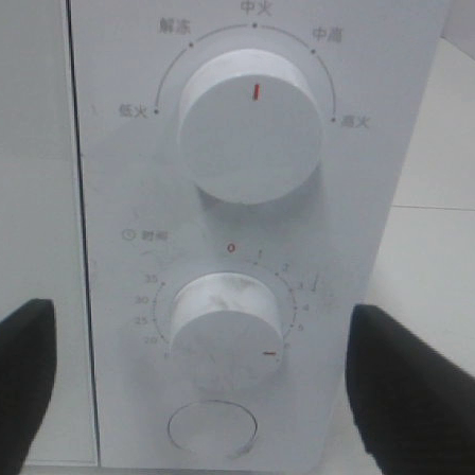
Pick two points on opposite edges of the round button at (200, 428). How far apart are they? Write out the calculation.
Real span ≈ 3.5 cm
Endpoints: (167, 427), (255, 430)
Apparent span = √((255 − 167)² + (430 − 427)²) = 88 px
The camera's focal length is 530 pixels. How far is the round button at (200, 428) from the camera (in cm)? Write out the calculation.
Distance = focal length × real span / apparent span = 530 × 3.5 / 88 = 21.1 cm
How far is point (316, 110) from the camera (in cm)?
12.8
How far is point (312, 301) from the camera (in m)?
0.18
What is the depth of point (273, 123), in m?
0.13
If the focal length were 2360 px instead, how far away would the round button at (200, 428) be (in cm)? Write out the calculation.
Distance = focal length × real span / apparent span = 2360 × 3.5 / 88 = 93.9 cm
